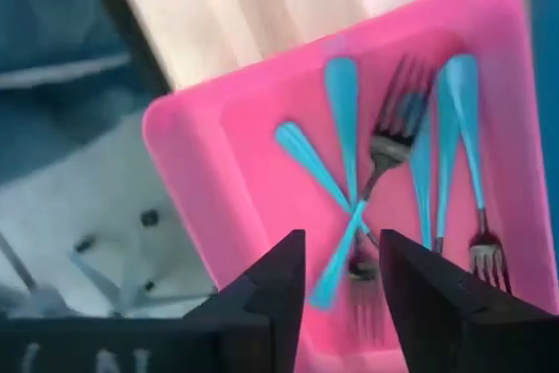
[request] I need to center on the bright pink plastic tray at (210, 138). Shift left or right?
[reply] Left
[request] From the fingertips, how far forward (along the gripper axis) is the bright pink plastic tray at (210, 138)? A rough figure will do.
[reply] 15 centimeters
